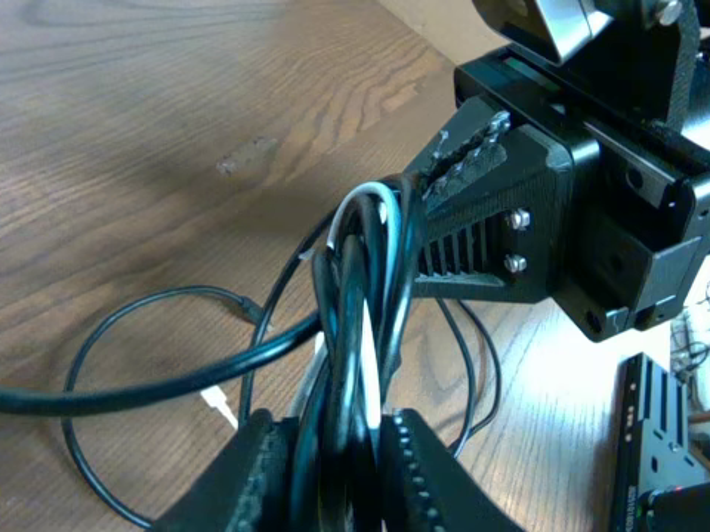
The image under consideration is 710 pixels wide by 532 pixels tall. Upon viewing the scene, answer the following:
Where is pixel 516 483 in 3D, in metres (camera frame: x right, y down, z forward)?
(0.124, 0.168, 0.373)

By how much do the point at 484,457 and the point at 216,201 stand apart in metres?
0.29

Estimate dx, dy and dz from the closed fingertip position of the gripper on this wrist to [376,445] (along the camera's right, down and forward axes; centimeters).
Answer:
(0.9, -0.1, -0.8)

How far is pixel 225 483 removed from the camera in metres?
0.06

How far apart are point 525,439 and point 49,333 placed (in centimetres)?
36.1

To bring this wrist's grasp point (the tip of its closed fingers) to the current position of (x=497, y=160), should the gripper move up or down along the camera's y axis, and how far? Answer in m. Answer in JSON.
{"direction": "up", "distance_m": 0.066}

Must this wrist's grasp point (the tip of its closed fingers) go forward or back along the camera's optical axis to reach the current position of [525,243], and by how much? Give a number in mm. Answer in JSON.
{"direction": "forward", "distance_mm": 64}

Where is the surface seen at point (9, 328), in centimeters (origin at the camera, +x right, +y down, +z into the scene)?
(-19.6, 3.6, 26.2)

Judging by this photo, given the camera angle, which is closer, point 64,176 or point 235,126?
point 64,176

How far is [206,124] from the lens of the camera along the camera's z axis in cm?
43.6

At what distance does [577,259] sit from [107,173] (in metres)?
0.33

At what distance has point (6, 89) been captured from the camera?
0.35 meters

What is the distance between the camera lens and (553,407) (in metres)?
0.44

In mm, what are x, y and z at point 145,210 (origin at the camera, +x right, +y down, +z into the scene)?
(-156, -41, 351)

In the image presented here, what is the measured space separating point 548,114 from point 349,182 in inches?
13.58

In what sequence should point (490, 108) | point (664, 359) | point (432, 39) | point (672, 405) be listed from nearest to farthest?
1. point (490, 108)
2. point (672, 405)
3. point (664, 359)
4. point (432, 39)

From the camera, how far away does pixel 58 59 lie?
39.5 cm

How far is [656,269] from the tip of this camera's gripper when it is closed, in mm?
105

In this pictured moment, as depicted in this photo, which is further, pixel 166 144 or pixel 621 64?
pixel 166 144

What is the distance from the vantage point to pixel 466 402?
39.6cm

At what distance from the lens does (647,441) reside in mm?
431

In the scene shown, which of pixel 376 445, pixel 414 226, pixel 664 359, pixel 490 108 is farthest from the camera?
pixel 664 359

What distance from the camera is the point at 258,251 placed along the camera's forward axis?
1.246 ft

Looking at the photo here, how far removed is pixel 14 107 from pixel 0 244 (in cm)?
12.8

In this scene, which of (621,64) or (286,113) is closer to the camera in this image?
(621,64)

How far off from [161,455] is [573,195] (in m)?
0.25

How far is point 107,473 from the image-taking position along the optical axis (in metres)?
0.25
